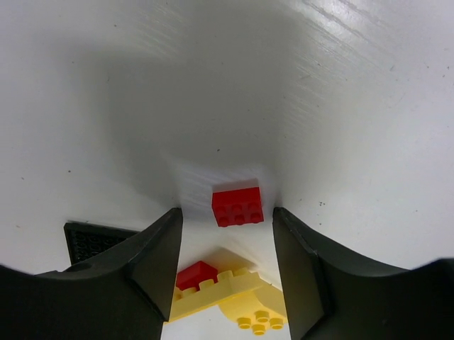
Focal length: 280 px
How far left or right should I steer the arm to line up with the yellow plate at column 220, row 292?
0.4 cm left.
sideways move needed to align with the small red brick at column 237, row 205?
0.6 cm right.
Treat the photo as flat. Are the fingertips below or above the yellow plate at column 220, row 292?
Above.
